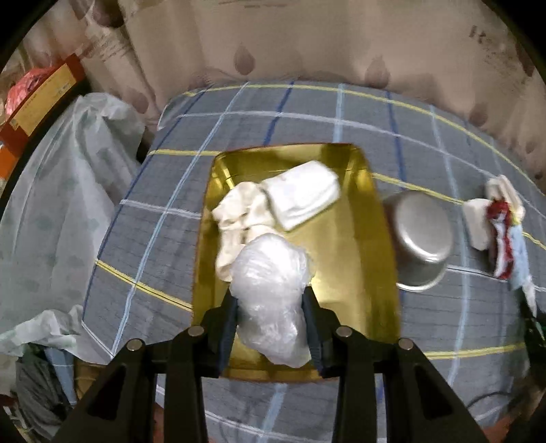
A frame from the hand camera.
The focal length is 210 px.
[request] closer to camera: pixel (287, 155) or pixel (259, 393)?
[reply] pixel (259, 393)
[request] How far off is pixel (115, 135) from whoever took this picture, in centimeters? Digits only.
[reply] 53.6
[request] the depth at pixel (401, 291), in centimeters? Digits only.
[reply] 18.9
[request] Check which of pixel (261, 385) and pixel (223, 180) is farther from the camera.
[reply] pixel (223, 180)
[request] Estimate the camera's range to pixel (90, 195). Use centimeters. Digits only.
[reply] 48.0
